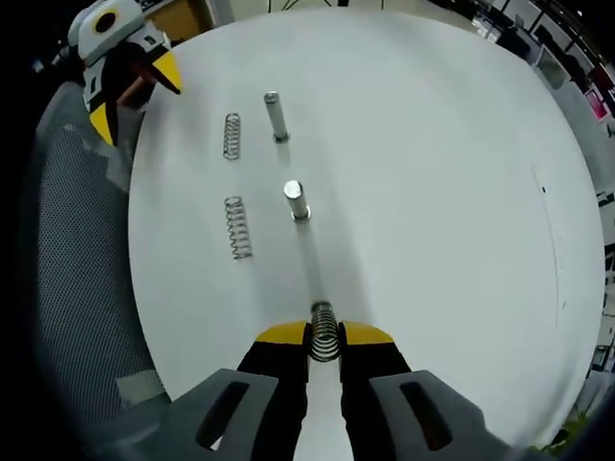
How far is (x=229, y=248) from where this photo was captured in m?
0.175

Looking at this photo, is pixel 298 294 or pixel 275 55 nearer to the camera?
pixel 298 294

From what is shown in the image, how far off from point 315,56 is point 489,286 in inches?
14.05

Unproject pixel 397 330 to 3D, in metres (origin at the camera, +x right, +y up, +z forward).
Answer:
(0.075, -0.085, 0.154)

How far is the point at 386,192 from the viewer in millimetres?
179

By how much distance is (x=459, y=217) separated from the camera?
0.562ft

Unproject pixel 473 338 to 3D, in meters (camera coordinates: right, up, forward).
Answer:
(0.168, -0.111, 0.146)

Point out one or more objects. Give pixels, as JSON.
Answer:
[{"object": "spring", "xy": [324, 319]}]

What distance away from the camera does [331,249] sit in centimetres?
17.1

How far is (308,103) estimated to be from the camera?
203mm

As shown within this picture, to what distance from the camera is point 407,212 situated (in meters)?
0.174

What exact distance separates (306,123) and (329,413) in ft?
0.928

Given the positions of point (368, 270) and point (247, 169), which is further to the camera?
point (247, 169)

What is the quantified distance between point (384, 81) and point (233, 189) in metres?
0.223

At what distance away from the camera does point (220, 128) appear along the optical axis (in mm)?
202

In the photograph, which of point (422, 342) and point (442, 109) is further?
point (442, 109)

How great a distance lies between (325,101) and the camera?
0.202m

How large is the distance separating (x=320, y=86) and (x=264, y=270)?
8.26 inches
